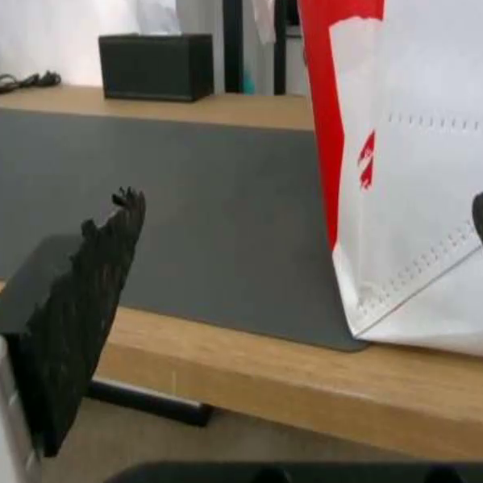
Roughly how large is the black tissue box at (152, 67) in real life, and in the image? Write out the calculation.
Real span ≈ 22.8 cm
Edge pixels: (102, 68), (212, 67)
Span in pixels = √((212 - 102)² + (68 - 67)²) = 110 px
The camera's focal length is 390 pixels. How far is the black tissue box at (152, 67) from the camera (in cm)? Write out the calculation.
Distance = focal length × real span / span in pixels = 390 × 22.8 / 110 = 80.8 cm
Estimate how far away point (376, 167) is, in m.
0.23
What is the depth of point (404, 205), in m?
0.23
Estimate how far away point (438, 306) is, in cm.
23.2
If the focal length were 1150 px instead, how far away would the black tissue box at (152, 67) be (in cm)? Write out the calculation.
Distance = focal length × real span / span in pixels = 1150 × 22.8 / 110 = 238.4 cm
